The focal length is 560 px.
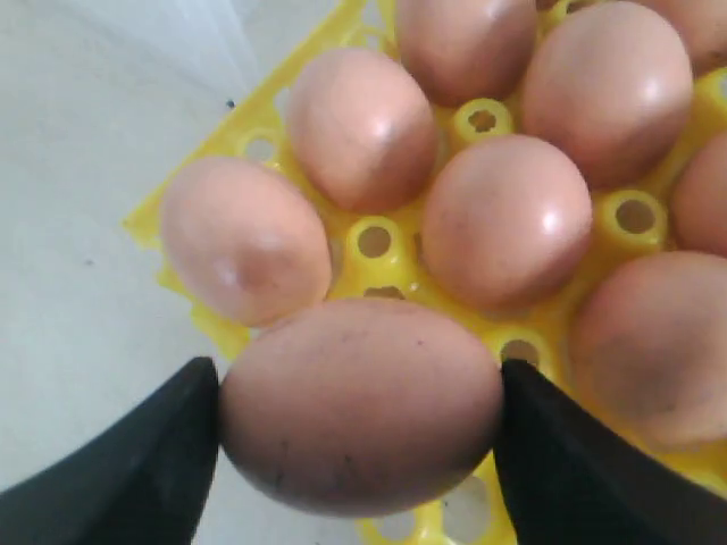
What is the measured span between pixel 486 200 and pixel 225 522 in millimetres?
128

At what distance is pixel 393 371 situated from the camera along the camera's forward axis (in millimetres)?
95

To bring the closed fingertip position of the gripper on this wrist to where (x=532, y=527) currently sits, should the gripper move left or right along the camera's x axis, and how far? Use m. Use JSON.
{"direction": "right", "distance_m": 0.030}

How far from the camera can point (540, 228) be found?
0.417ft

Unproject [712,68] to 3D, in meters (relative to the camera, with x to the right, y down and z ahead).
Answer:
(0.093, -0.048, 0.150)

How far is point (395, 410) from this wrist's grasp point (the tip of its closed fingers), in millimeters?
29

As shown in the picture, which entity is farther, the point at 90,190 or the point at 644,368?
the point at 90,190

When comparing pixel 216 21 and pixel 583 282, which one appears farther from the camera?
pixel 216 21

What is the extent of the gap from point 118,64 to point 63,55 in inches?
1.19

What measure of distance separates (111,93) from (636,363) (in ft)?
0.750

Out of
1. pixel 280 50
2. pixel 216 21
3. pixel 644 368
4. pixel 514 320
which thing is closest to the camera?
pixel 644 368

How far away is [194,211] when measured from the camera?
0.140 metres

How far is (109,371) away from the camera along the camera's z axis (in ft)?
0.653

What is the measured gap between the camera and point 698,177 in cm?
13.2

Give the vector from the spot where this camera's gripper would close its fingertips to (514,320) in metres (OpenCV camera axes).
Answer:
(0.040, -0.013, 0.024)

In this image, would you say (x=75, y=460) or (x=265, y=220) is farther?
(x=265, y=220)

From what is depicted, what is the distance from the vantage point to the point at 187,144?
22.9 cm

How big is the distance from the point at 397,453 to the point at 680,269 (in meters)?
0.078

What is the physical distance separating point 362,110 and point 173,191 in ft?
0.175

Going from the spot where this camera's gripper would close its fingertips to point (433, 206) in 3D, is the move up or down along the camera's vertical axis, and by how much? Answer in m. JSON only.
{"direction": "up", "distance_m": 0.043}

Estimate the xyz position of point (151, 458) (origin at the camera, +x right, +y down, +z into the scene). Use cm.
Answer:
(-3.1, 3.0, 8.2)

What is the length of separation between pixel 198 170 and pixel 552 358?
0.101m

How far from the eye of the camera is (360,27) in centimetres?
19.0

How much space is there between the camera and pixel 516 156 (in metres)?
0.131

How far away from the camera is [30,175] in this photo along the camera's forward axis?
23.6 cm

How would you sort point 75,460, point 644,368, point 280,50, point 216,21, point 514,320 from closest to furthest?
point 75,460 < point 644,368 < point 514,320 < point 216,21 < point 280,50

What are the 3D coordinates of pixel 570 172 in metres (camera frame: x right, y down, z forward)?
(0.049, -0.018, 0.132)
